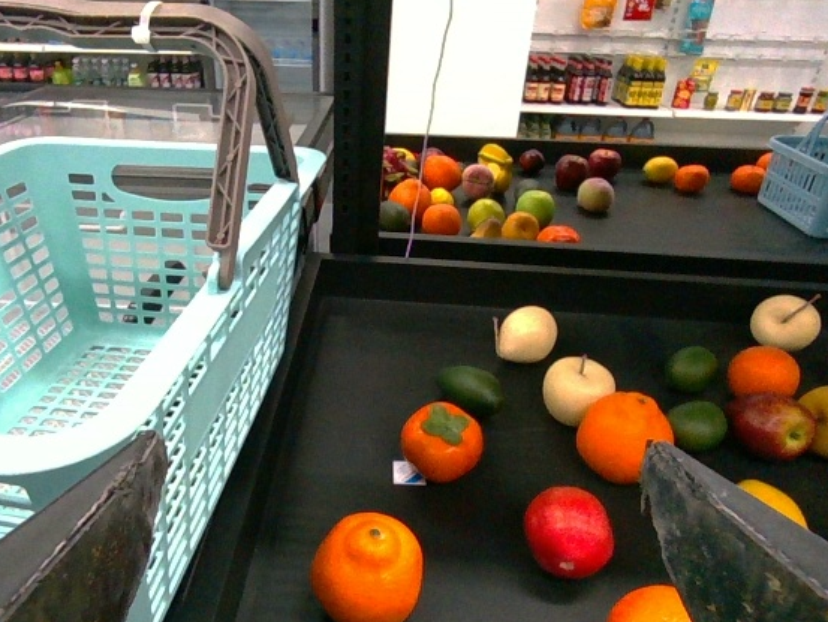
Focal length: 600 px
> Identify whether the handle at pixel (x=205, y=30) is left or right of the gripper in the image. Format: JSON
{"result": "left"}
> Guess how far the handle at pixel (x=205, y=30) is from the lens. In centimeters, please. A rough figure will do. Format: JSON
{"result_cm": 29}
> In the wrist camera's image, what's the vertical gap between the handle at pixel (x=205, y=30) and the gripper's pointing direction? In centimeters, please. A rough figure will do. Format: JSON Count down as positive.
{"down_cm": -5}
